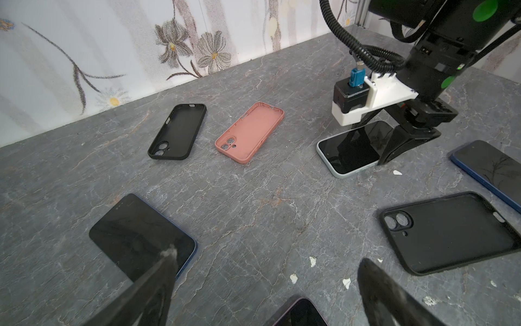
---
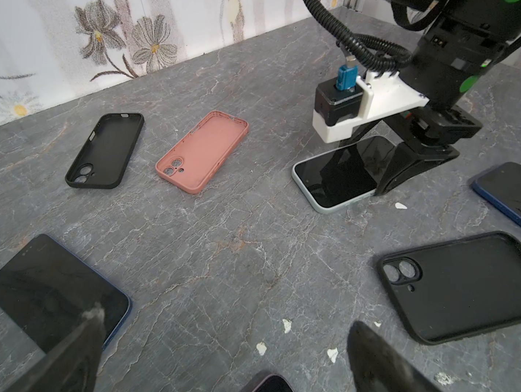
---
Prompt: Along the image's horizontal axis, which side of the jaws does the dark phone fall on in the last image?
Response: left

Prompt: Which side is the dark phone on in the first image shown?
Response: left

